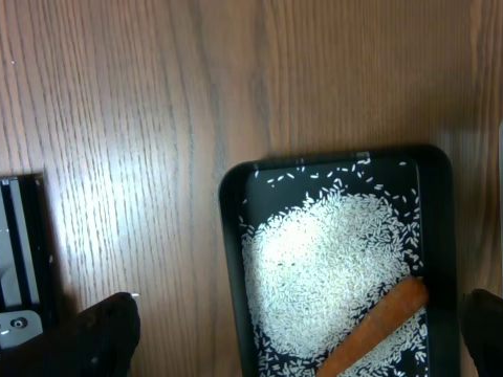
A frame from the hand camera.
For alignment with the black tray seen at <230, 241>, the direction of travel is left.
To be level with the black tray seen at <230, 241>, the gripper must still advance seventeen centimetres.
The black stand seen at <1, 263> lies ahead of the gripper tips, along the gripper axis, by fourteen centimetres.
